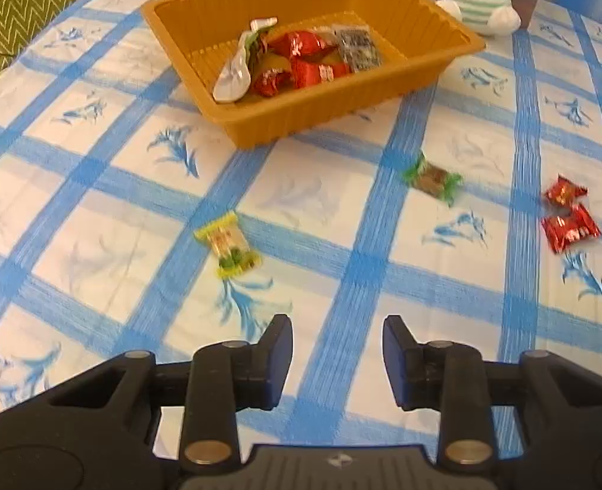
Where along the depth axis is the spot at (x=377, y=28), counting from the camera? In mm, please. Depth: 464 millimeters.
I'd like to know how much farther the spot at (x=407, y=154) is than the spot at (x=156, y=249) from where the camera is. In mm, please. Around 65 millimeters, I think.
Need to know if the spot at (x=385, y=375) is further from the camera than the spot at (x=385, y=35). No.
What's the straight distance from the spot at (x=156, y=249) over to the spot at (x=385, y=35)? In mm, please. Close to 345 millimeters.
